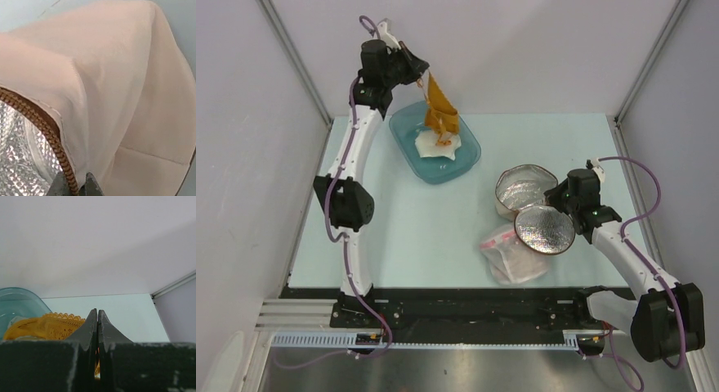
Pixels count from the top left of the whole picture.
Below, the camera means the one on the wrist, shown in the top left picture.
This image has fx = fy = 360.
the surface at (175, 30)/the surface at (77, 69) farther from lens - the surface at (175, 30)
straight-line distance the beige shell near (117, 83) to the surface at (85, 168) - 5 cm
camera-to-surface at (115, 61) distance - 17 cm
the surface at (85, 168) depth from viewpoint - 13 cm
